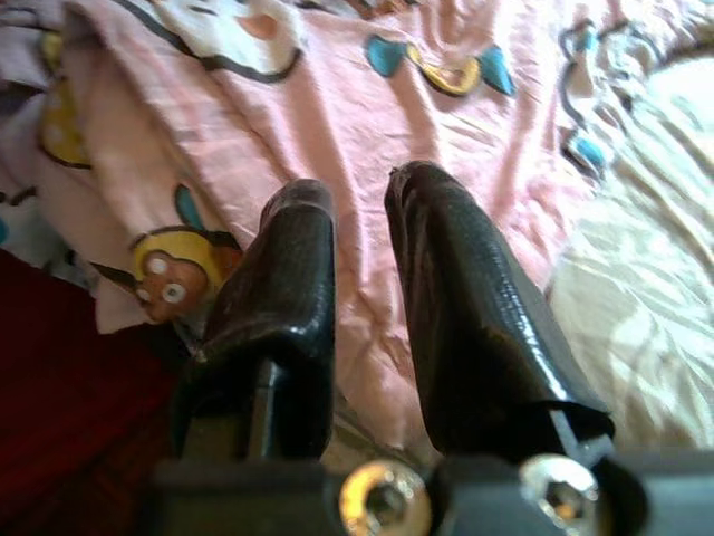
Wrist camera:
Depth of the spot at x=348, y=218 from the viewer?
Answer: It's roughly 30.0 cm from the lens.
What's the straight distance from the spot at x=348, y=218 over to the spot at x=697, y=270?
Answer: It comes to 27.7 cm.
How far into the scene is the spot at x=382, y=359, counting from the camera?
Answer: Depth: 29.7 cm.
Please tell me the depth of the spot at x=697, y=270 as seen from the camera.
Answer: Its depth is about 34.2 cm.
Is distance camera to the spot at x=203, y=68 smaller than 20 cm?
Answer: no
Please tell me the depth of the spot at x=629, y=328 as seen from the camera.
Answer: 31.0 cm.
